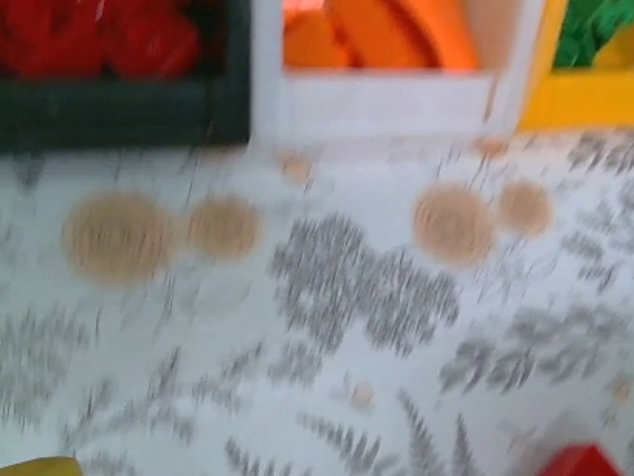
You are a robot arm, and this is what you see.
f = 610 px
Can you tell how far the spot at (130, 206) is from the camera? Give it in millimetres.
254
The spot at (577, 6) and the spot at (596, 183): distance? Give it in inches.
3.5
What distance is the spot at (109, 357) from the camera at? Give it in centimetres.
23.1
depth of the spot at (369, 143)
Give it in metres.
0.288
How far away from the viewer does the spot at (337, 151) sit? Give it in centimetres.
28.3
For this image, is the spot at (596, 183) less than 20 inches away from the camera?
yes
